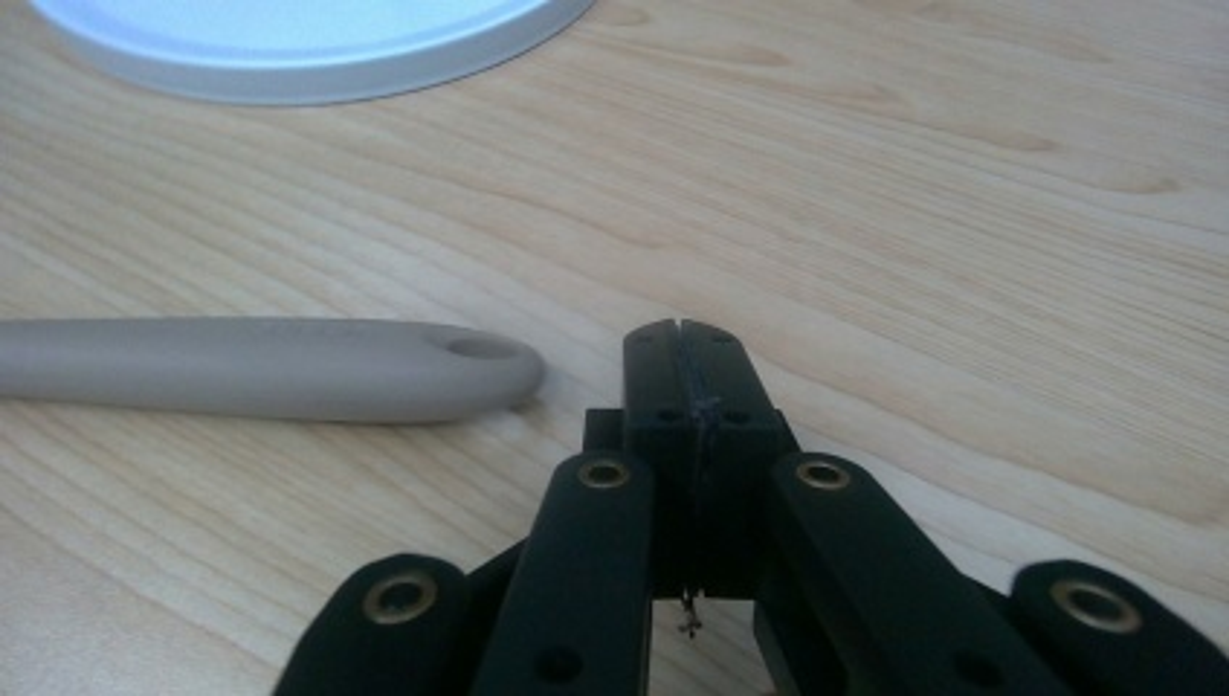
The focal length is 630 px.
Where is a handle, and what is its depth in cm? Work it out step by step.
Position in the image: (352, 369)
Edges: (272, 320), (272, 416)
Apparent span = 416 - 320 = 96 px
Real span ≈ 1.9 cm
Distance from the camera = focal length * real span / apparent span = 630 * 1.9 / 96 = 12.5 cm
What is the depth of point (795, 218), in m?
0.17
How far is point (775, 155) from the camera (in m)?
0.18
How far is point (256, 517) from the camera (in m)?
0.12
